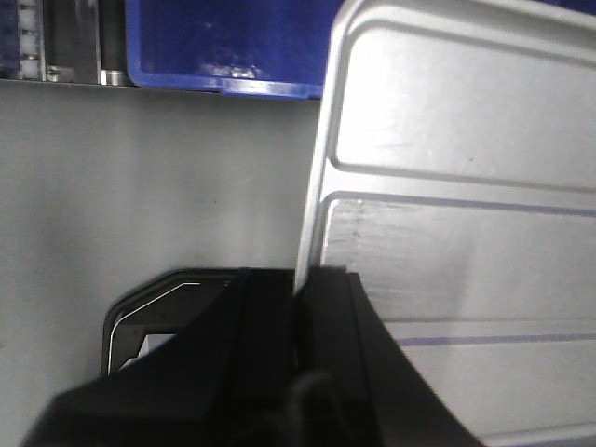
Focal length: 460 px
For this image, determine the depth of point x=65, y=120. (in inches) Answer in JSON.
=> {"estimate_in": 36.6}
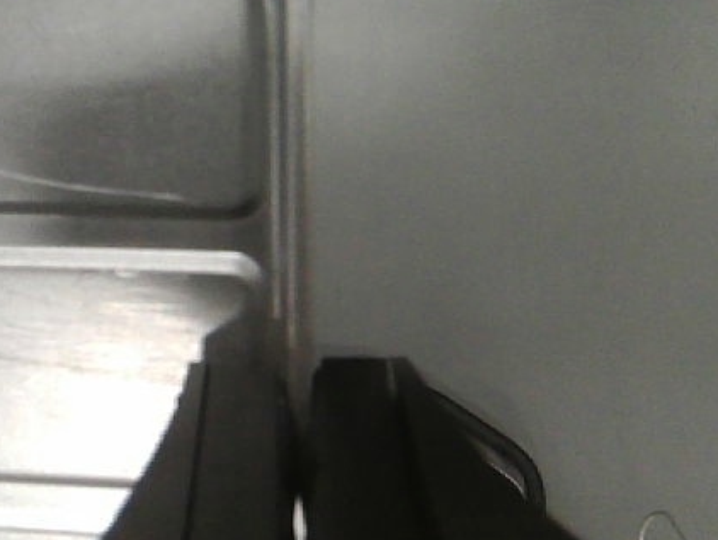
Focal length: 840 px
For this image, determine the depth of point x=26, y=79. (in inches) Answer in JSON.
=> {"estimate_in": 5.0}
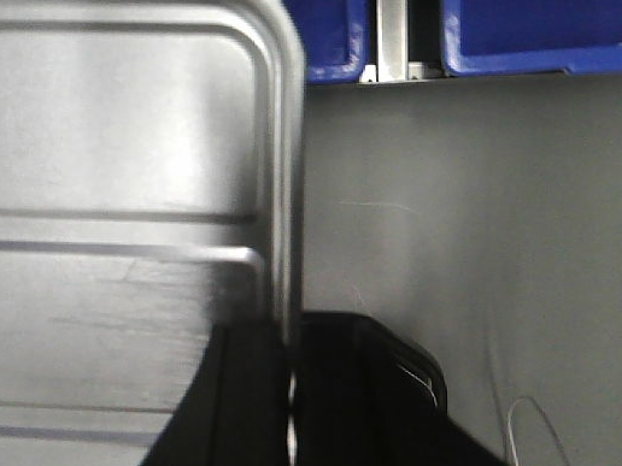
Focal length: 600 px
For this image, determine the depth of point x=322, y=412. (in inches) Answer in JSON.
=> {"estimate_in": 3.5}
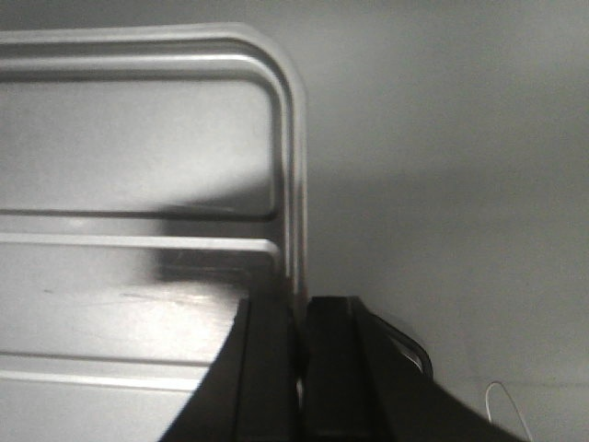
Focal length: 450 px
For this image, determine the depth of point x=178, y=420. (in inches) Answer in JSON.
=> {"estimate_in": 2.8}
